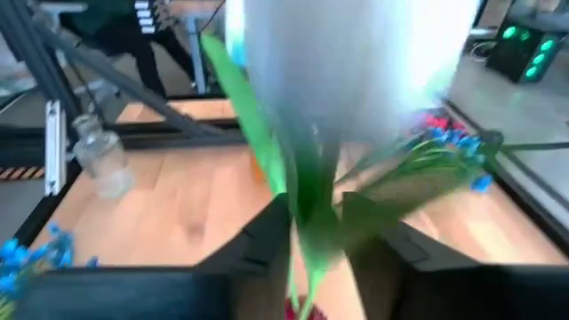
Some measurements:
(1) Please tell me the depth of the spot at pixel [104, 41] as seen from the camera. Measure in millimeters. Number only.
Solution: 2070
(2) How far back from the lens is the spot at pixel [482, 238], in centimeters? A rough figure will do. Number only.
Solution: 40
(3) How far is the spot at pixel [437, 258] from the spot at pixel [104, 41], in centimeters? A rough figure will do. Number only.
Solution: 256
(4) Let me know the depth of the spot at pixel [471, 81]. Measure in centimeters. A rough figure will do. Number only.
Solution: 288
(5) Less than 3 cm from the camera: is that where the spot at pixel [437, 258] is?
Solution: No.
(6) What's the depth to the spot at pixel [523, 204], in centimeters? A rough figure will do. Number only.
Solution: 44
